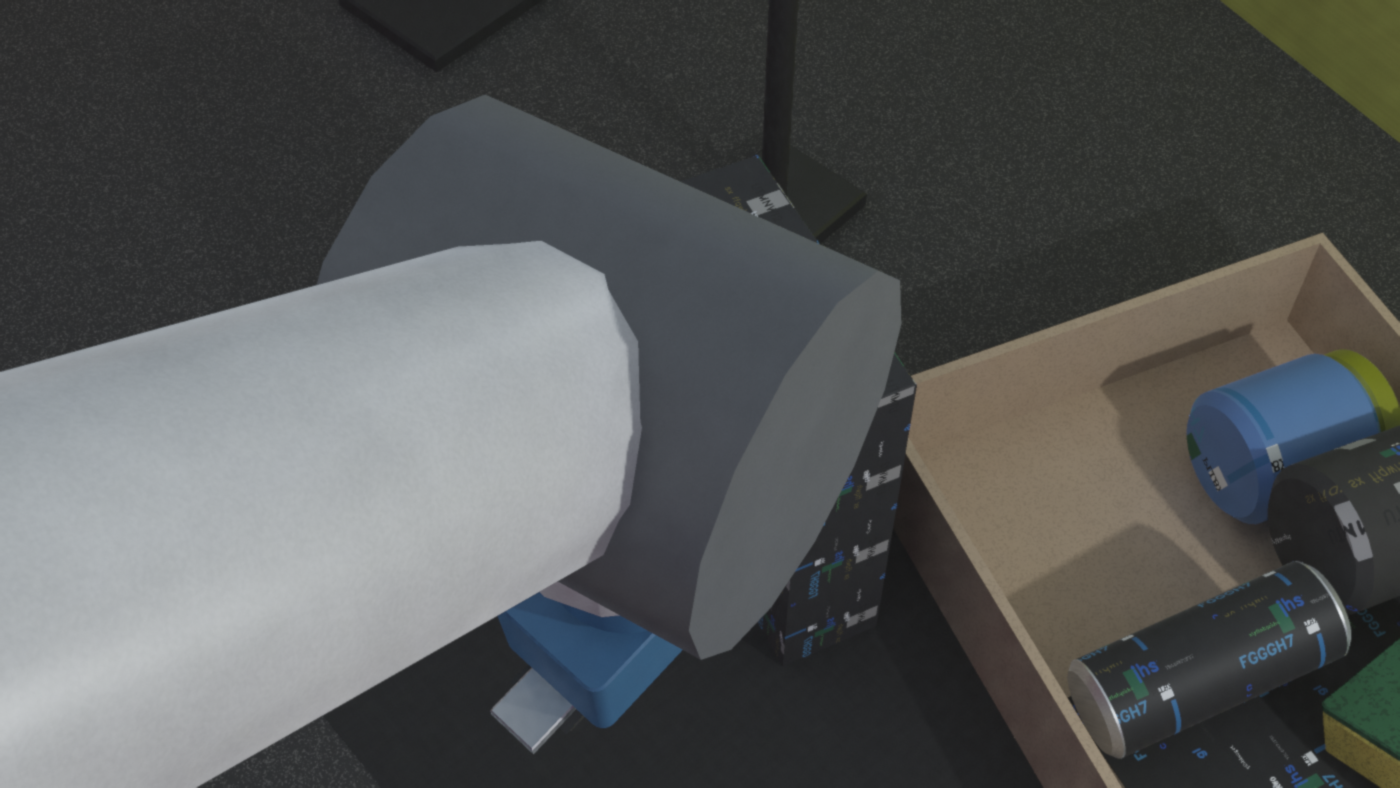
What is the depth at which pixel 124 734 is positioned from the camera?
20.6cm

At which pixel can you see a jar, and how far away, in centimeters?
(1283, 424), 94.2 centimeters

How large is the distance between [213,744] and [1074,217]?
38.62 inches

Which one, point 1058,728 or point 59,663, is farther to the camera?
point 1058,728

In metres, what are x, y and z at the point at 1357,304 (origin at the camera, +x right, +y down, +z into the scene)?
(0.382, -0.052, 1.012)

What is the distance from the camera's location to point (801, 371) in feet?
0.98

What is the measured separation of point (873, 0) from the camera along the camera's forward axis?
126.8 centimetres

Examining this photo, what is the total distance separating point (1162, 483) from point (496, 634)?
393 mm

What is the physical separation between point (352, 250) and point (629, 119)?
893 millimetres

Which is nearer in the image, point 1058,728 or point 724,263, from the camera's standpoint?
point 724,263

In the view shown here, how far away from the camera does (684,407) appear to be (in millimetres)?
294

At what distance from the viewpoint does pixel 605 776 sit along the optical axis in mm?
904

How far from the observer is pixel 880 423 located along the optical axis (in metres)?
0.79

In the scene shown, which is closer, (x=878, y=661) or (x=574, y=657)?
(x=574, y=657)

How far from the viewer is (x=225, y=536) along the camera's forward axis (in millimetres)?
219

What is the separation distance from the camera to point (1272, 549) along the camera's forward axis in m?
0.98

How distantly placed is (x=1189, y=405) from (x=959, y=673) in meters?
0.23

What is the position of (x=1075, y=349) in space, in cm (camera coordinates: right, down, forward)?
(21.7, -2.6, 100.6)
